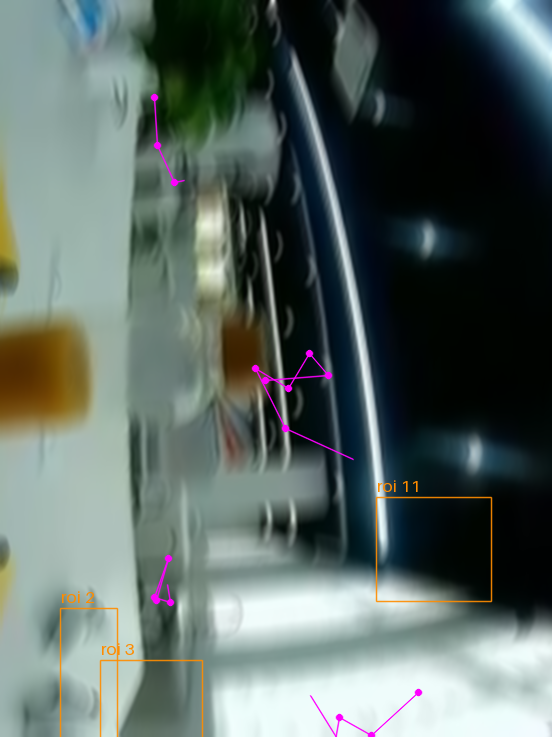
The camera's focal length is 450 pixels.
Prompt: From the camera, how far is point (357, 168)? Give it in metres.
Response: Approximately 4.43 meters

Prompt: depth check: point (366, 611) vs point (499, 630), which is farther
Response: Point (366, 611)

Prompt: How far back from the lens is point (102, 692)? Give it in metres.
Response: Approximately 0.52 meters

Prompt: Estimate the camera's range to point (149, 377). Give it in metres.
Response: Approximately 0.24 meters

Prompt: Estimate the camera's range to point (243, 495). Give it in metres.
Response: Approximately 4.55 meters

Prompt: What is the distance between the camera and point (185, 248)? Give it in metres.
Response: Approximately 4.83 meters

